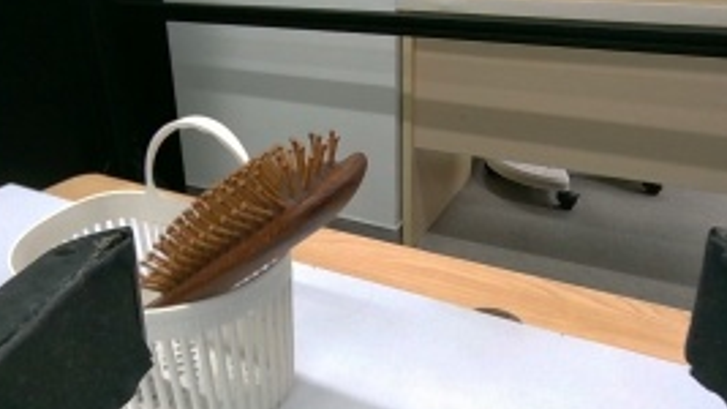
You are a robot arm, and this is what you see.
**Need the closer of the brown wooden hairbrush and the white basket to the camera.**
The brown wooden hairbrush

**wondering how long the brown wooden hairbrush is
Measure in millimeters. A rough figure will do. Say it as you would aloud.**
One hundred eight millimetres

